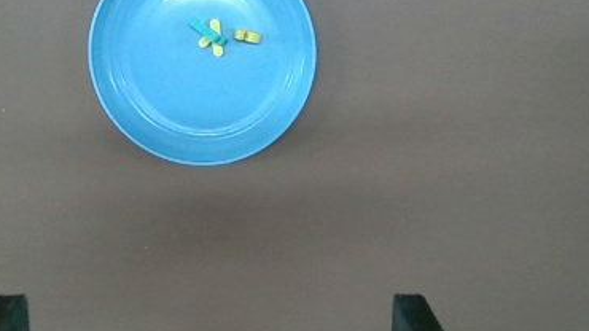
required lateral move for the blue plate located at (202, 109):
Left
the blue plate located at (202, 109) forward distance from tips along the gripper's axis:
396 millimetres
